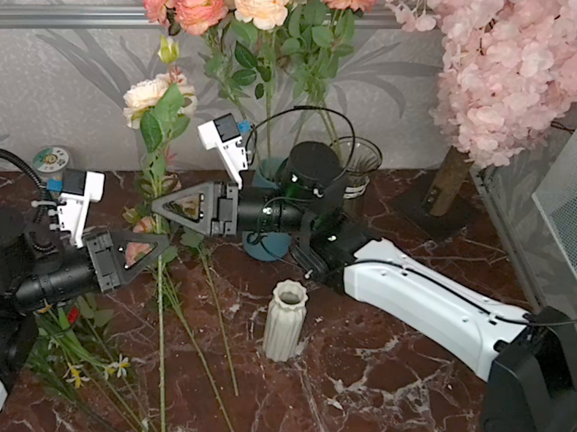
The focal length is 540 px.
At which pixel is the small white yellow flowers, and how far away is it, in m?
(72, 376), 0.854 m
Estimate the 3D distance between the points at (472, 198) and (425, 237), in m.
0.17
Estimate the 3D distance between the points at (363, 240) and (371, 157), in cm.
41.9
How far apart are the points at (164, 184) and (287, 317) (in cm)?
30.6
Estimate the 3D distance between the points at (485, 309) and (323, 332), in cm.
49.2
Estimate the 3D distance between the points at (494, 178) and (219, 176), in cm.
64.0
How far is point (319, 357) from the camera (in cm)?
94.9
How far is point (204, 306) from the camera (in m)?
1.01
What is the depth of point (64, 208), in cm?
61.8
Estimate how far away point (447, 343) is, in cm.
52.9
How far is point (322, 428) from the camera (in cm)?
86.9
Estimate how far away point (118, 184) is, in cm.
121.2
